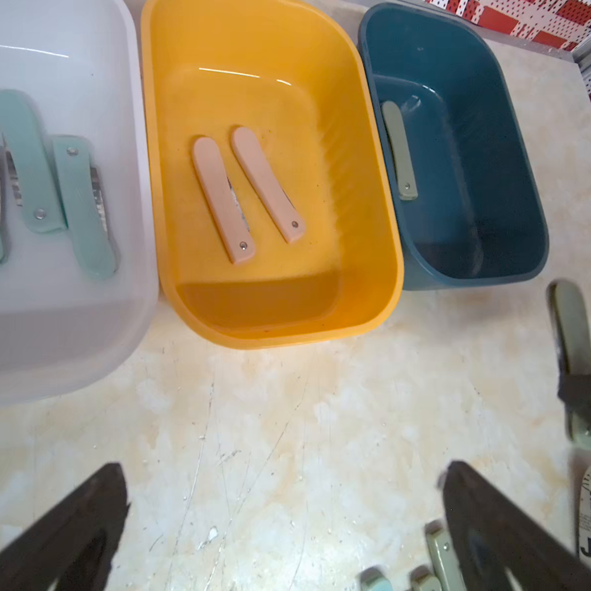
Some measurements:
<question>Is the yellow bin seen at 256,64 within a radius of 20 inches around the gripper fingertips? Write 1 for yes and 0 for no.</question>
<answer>1</answer>
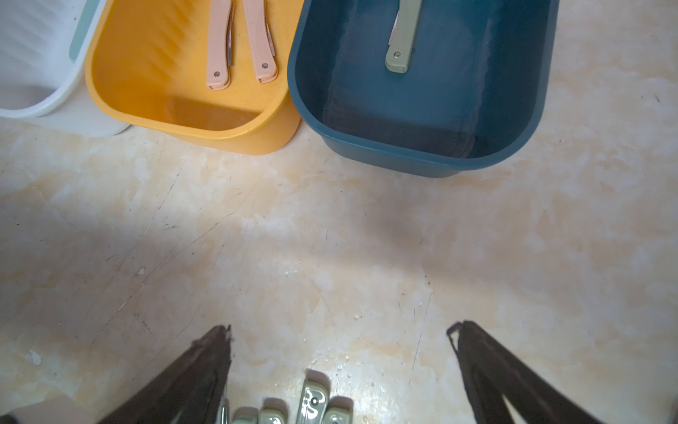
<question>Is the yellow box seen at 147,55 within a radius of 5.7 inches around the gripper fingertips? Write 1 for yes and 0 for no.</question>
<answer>0</answer>
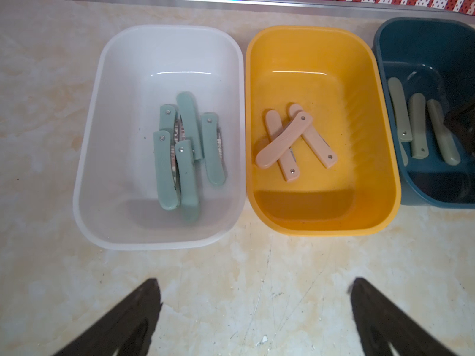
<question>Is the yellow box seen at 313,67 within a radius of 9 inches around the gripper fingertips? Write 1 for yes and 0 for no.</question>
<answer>0</answer>
